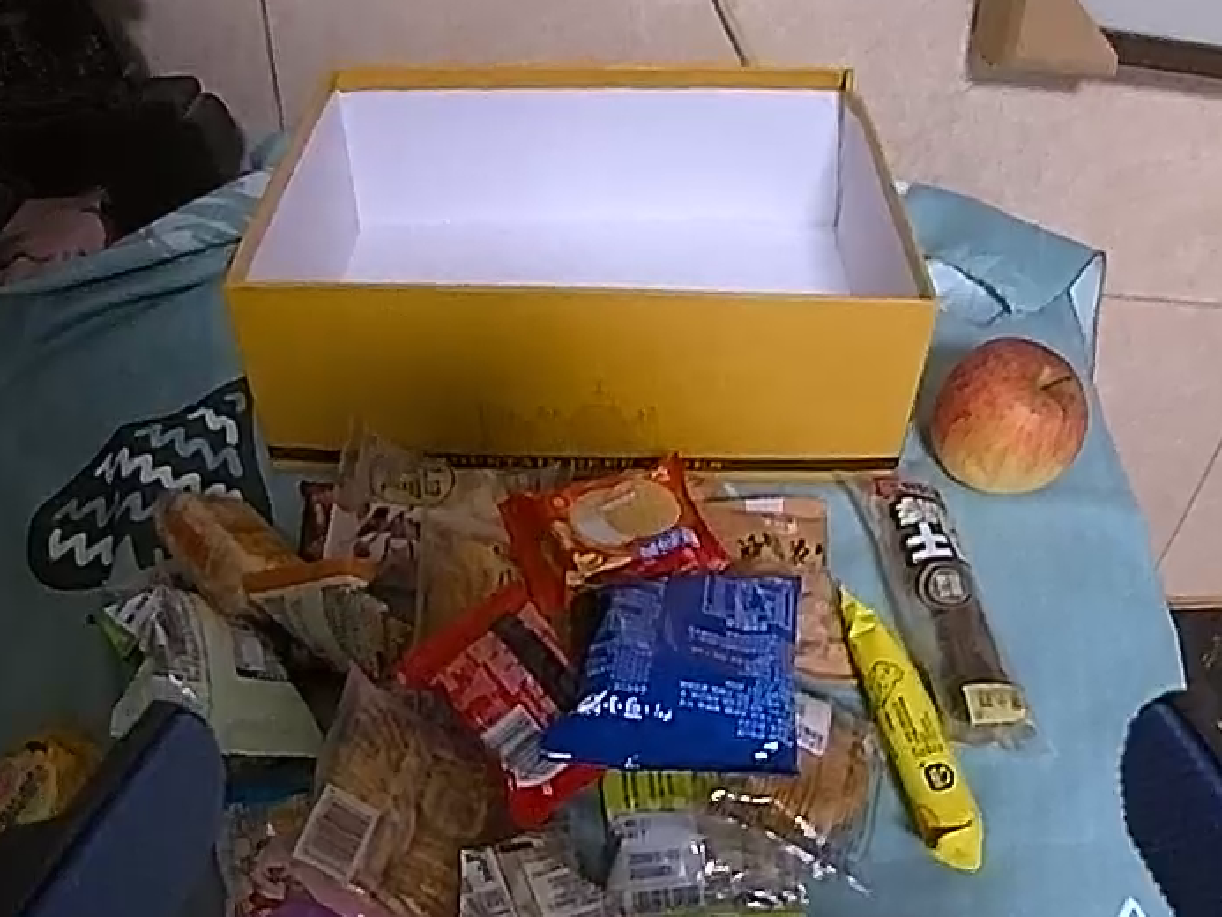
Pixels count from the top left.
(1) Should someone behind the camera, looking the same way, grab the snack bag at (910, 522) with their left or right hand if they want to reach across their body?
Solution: left
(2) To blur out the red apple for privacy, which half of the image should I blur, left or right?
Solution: right
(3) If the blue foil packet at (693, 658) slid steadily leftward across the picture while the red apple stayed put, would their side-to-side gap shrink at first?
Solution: no
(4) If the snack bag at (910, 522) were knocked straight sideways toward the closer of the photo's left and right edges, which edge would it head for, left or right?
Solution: right
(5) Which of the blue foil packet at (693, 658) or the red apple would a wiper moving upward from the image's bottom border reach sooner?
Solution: the blue foil packet
